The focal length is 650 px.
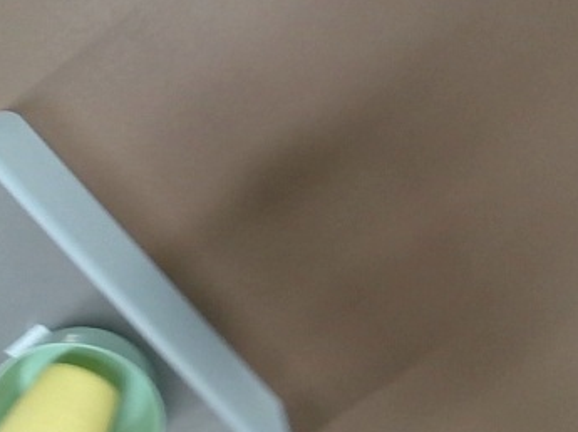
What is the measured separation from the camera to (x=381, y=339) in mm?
503

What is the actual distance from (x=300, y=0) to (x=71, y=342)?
274 mm

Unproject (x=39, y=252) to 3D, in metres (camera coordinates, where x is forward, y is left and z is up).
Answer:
(0.456, 0.175, -0.025)

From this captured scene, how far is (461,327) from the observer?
1.659 feet

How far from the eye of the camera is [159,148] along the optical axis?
1.449 ft

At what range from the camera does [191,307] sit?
1.578 feet

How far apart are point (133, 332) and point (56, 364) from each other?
0.058 m

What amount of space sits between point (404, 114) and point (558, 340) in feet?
0.750

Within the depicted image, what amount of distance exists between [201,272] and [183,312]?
0.034 m

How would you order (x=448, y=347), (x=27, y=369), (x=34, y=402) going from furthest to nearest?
(x=448, y=347), (x=27, y=369), (x=34, y=402)

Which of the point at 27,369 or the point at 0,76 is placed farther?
the point at 27,369

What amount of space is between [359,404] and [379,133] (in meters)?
0.220

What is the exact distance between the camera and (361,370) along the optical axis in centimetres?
51.1

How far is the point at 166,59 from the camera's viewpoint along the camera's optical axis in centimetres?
42.3

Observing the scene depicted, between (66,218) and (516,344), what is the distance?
35.5cm

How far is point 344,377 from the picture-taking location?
0.512 meters

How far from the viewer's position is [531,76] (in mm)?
447

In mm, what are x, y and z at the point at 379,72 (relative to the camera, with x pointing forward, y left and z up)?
(437, -61, 97)

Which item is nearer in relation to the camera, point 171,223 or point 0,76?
point 0,76

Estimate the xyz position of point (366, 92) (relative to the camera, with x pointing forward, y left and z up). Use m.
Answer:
(0.441, -0.052, 0.084)

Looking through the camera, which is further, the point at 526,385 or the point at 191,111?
the point at 526,385

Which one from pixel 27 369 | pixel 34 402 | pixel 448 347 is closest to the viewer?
pixel 34 402

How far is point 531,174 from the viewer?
1.542 feet
